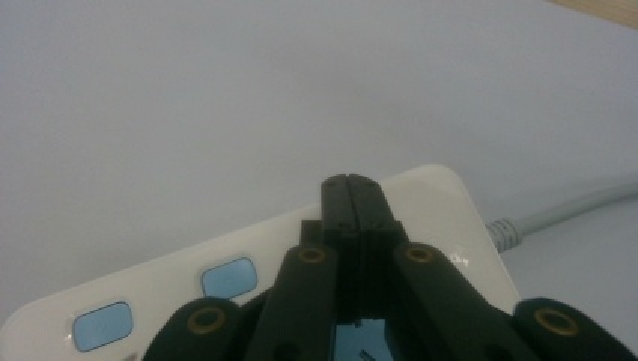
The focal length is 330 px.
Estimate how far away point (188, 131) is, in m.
0.159
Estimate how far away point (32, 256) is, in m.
0.139
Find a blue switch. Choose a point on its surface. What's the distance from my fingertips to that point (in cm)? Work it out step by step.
Where the fingertips would meet: at (344, 199), depth ≈ 11.2 cm
Blue switch: at (229, 277), depth ≈ 11.2 cm
Forward = object depth − fingertip depth = 11.2 − 11.2 = 0.0 cm
Right of the fingertips ≈ -3.9 cm
Down from the fingertips ≈ 2.7 cm
Distance = √(forward² + right² + down²) = √(0.0² + (-3.9)² + 2.7²) = 4.7 cm
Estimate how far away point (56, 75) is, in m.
0.165
